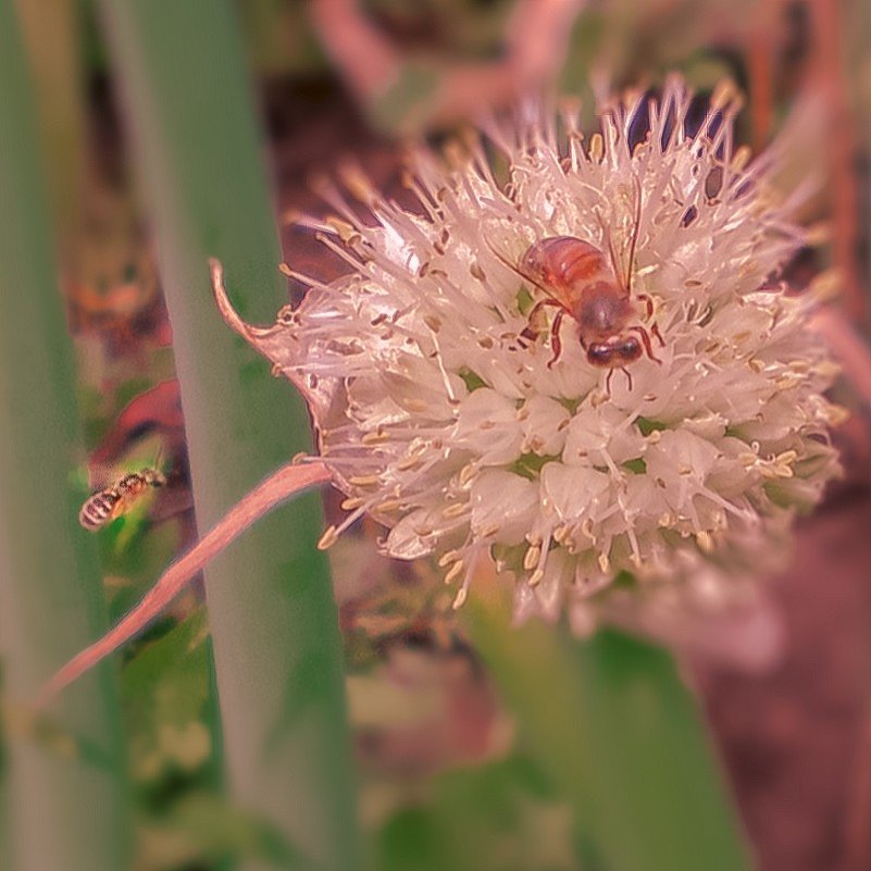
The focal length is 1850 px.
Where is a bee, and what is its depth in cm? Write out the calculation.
Location: (592, 299)
Edges: (548, 238), (631, 386)
Size in the image = √((631 - 548)² + (386 - 238)²) = 170 px
True size ≈ 1.3 cm
Distance = focal length × true size / size in the image = 1850 × 1.3 / 170 = 14.1 cm
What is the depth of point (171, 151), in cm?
15.6
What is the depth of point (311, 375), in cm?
14.1
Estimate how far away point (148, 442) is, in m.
0.152
